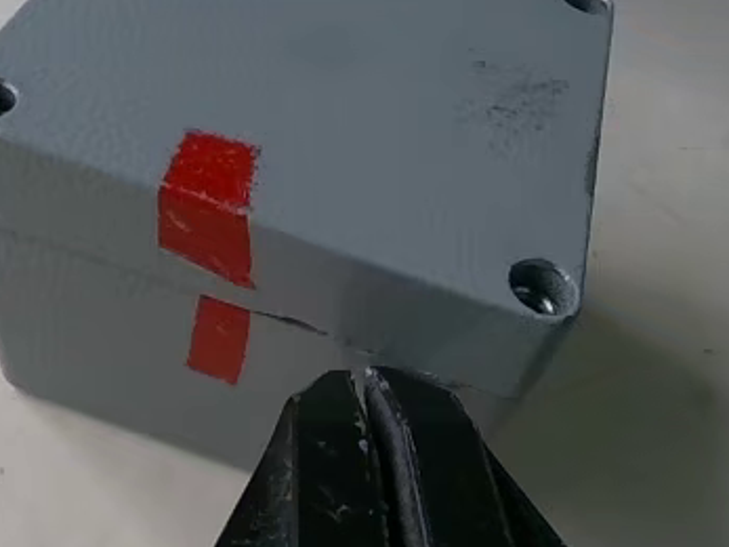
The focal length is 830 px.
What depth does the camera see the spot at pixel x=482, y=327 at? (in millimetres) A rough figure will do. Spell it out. ninety-five millimetres
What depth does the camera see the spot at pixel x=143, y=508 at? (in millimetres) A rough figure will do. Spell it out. one hundred twenty-five millimetres
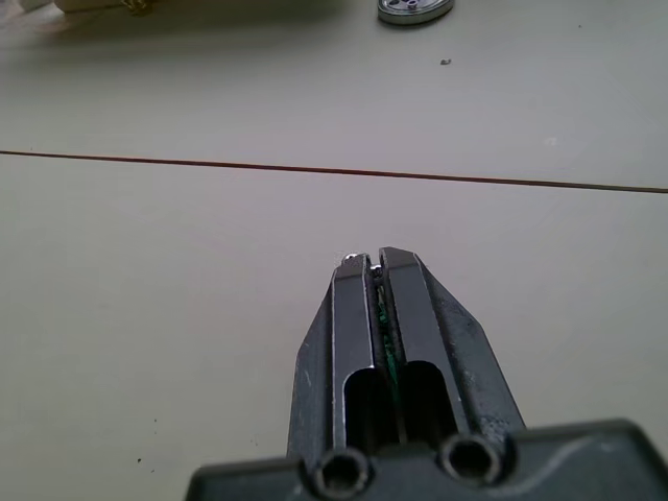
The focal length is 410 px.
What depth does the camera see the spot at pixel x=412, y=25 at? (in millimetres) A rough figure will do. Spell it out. two hundred thirty-five millimetres
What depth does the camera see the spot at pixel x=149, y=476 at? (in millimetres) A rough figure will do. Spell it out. one hundred five millimetres
